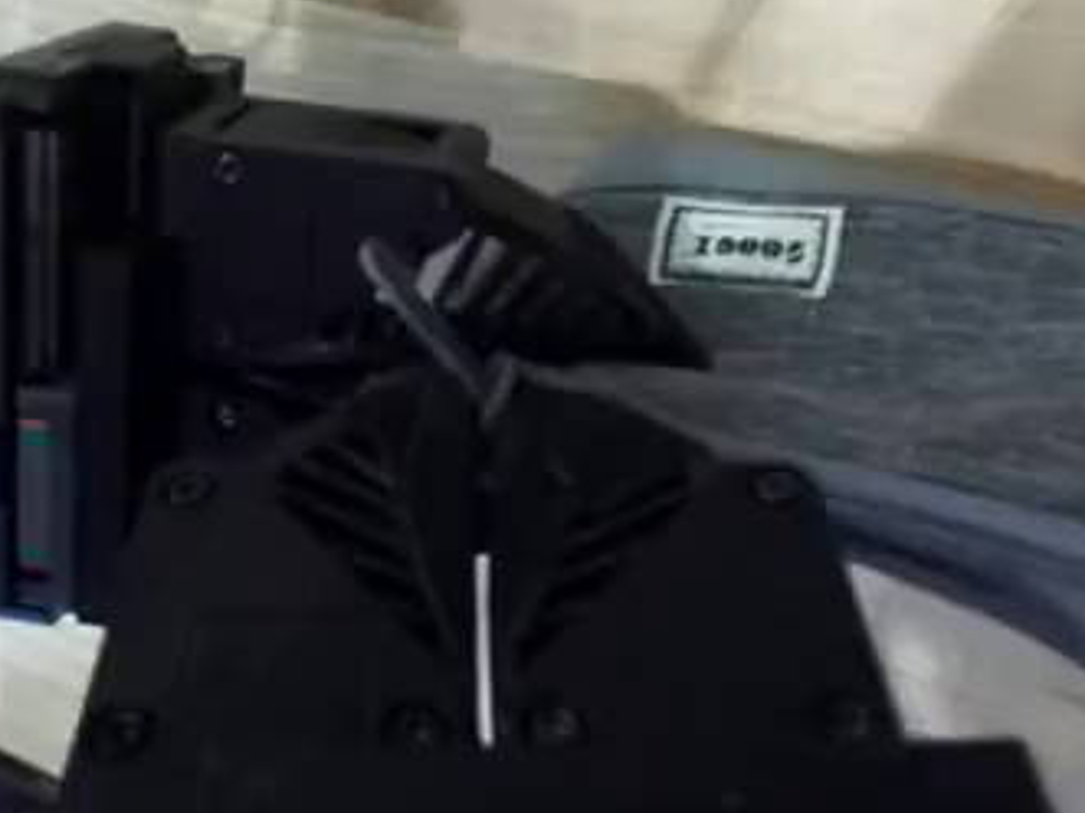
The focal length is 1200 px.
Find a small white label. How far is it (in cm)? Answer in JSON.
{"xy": [732, 244], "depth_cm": 24.3}
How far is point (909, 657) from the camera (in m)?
0.296
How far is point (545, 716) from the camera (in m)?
0.115
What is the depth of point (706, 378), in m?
0.215
